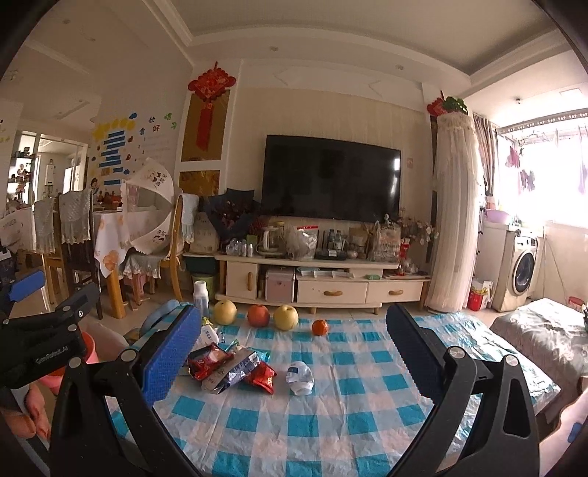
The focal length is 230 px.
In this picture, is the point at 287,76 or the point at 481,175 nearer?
the point at 481,175

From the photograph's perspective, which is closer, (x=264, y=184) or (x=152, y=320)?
(x=152, y=320)

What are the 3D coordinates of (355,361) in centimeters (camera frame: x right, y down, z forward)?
(15.9, 31.5, 52.4)

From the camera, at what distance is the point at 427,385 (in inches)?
2.44

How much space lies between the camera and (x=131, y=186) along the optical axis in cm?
123.0

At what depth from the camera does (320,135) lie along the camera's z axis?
6.096ft

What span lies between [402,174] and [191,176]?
1983mm

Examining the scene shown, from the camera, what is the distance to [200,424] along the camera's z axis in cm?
28.4

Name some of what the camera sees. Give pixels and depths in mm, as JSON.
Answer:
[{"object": "worktop", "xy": [331, 422], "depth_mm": 323}]

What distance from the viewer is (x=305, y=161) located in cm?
184.1

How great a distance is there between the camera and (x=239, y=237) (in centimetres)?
179.2

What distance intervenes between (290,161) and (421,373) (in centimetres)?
192.1

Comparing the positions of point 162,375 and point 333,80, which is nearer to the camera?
point 162,375

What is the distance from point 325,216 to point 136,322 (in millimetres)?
1747

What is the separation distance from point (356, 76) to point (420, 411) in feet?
8.274

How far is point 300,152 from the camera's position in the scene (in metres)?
1.828

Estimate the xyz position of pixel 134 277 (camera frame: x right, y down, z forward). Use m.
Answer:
(-1.354, 0.290, 1.538)

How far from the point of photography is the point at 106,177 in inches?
73.74
